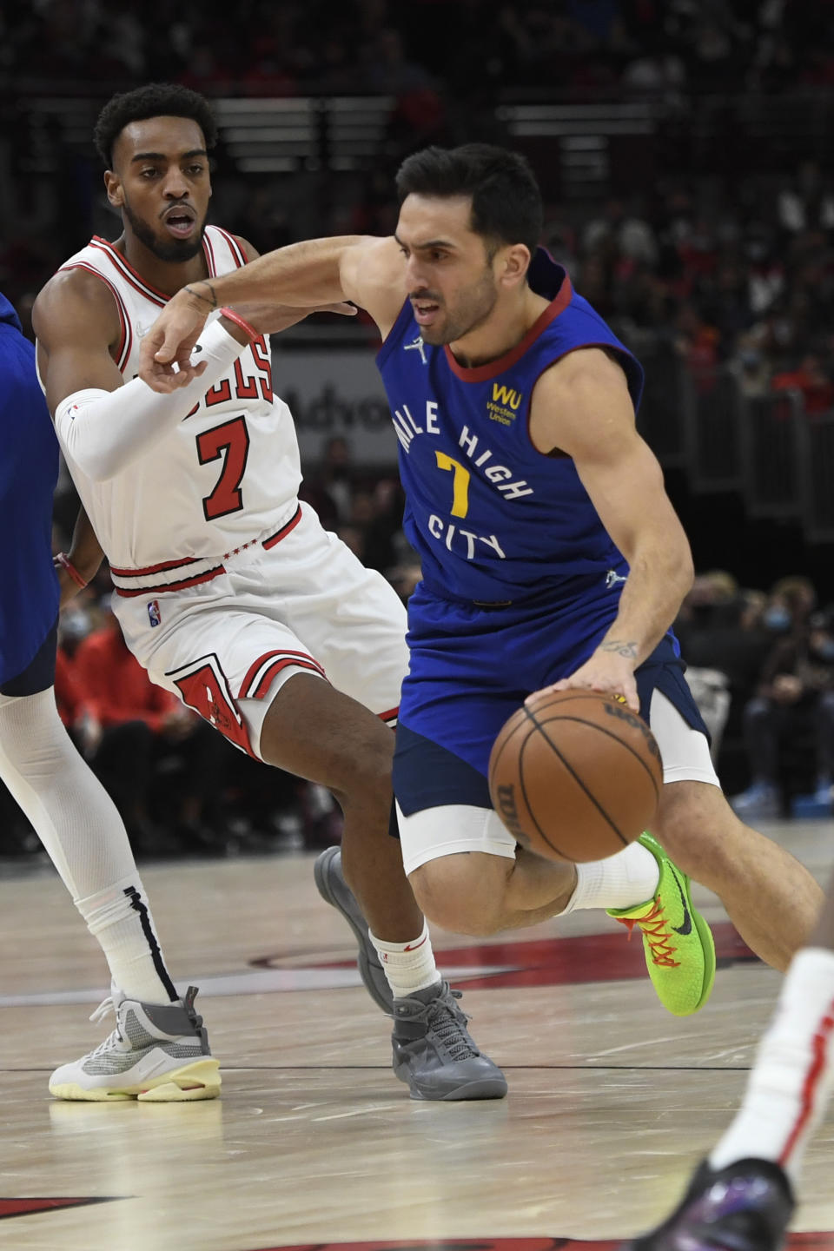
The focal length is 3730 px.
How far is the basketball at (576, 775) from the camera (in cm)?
638.7
